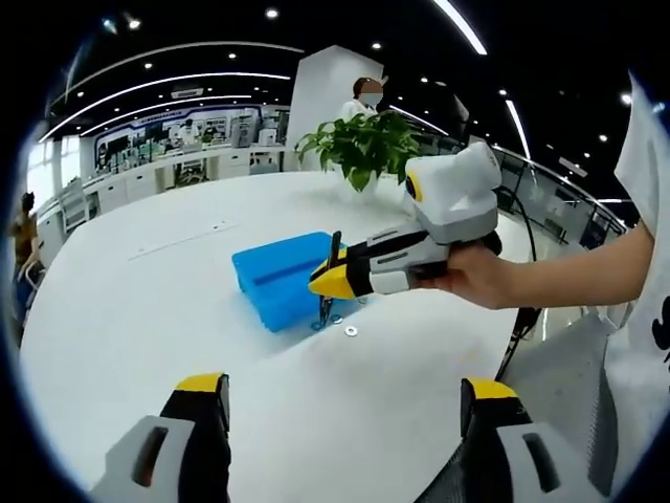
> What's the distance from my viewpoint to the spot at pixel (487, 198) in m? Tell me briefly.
Around 0.137m.
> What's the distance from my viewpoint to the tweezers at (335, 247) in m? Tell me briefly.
Around 0.213m.
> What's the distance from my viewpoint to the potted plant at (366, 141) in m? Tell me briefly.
Around 0.525m.
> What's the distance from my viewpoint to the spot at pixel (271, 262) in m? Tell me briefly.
Around 0.324m.
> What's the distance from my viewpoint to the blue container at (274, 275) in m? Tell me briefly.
Around 0.331m.
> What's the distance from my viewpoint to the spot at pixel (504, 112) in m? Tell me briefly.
Around 2.710m.
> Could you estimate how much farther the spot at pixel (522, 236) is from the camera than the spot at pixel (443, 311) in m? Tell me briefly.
Something like 0.561m.
